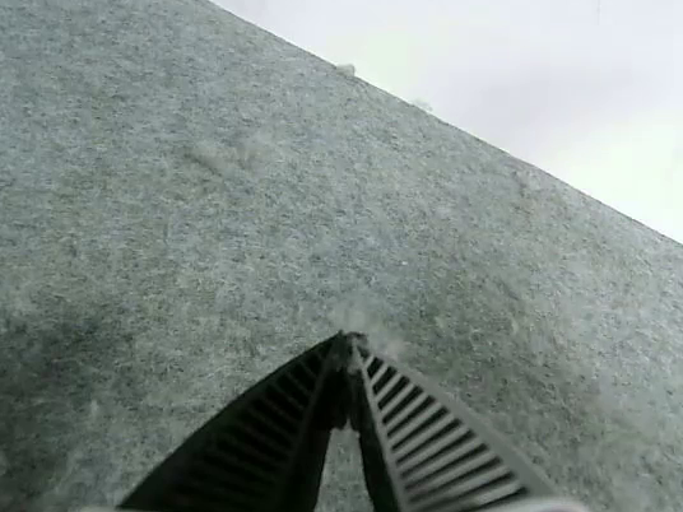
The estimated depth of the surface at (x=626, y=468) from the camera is 27.4 centimetres.
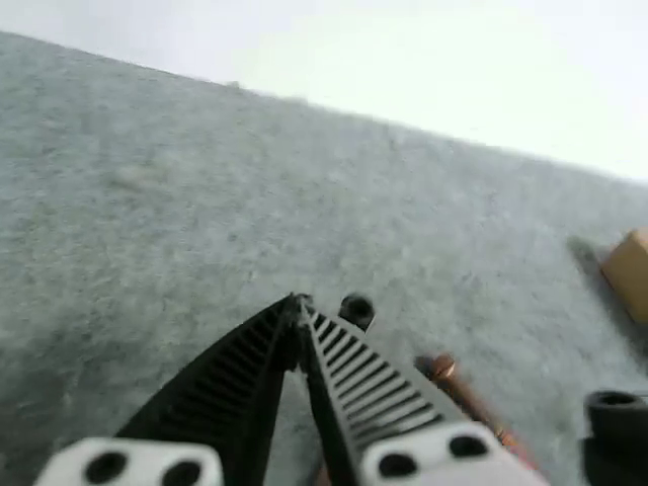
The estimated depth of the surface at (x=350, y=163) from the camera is 37.9 centimetres.
